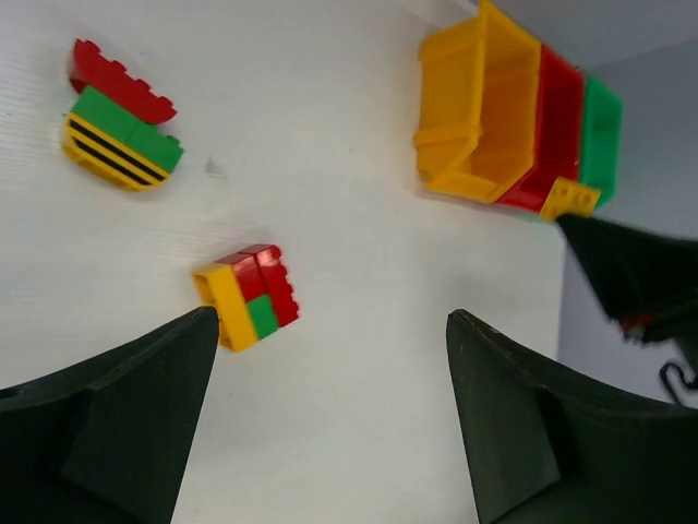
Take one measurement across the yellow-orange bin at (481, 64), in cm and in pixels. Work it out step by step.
True span ≈ 13.0 cm
Opposite edges: (422, 97), (536, 104)
Apparent span = √((536 − 422)² + (104 − 97)²) = 114 px
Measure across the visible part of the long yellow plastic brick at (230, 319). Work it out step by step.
True span ≈ 6.7 cm
Opposite edges: (209, 265), (243, 350)
Apparent span = √((243 − 209)² + (350 − 265)²) = 92 px
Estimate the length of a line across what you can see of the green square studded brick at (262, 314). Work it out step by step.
True span ≈ 3.0 cm
Opposite edges: (257, 298), (269, 334)
Apparent span = √((269 − 257)² + (334 − 298)²) = 38 px
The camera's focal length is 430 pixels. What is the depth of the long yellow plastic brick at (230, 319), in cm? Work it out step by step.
Depth = focal length × true span / apparent span = 430 × 6.7 / 92 = 31.3 cm
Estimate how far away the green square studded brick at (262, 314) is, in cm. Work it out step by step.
Depth = focal length × true span / apparent span = 430 × 3.0 / 38 = 33.9 cm
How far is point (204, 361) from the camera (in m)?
0.137
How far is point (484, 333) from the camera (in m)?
0.116
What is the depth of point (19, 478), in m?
0.063
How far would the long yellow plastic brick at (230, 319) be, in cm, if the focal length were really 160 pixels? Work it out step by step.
Depth = focal length × true span / apparent span = 160 × 6.7 / 92 = 11.7 cm
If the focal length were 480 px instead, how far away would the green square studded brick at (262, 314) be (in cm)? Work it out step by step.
Depth = focal length × true span / apparent span = 480 × 3.0 / 38 = 37.9 cm
